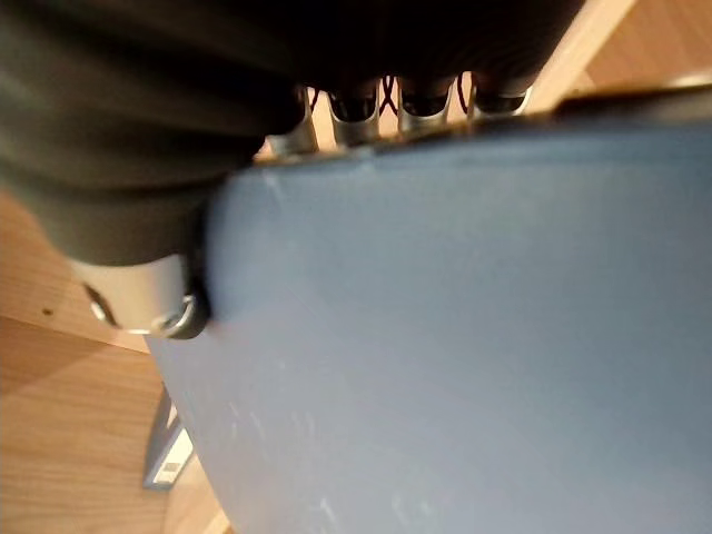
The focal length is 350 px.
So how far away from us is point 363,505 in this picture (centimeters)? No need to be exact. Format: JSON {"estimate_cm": 9}
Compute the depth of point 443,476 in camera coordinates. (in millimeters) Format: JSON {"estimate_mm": 69}
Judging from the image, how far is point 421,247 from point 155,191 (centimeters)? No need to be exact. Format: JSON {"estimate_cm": 5}
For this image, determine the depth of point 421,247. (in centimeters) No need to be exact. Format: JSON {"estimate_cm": 6}
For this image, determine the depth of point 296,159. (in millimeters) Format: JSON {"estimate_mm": 67}
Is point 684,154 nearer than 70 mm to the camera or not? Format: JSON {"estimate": true}
